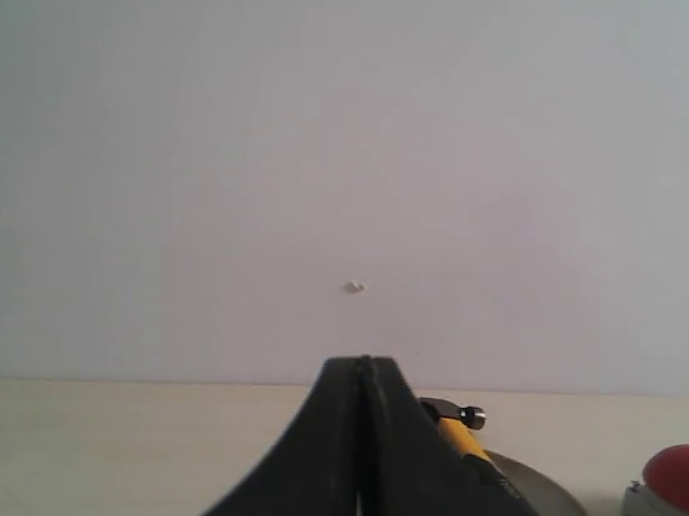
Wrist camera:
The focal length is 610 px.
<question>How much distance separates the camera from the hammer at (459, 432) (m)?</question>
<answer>~0.592 m</answer>
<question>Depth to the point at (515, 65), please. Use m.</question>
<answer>~0.650 m</answer>
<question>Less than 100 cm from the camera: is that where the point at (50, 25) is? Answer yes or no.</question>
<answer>yes</answer>
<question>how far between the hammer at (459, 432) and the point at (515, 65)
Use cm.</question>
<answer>~38.5 cm</answer>
